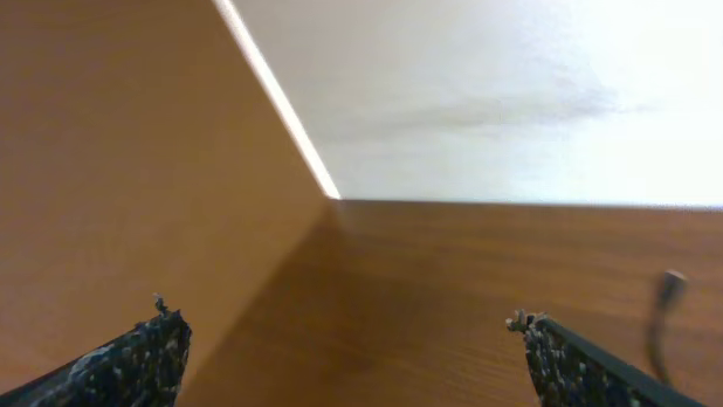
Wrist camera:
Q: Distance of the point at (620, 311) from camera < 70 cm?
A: yes
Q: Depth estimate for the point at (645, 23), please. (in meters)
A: approximately 0.31 m
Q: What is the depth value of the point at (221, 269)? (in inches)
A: approximately 20 in
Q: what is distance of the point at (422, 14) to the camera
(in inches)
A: approximately 16 in
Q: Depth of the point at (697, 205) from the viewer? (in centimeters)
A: approximately 38 cm
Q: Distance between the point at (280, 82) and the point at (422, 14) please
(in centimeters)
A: approximately 25 cm
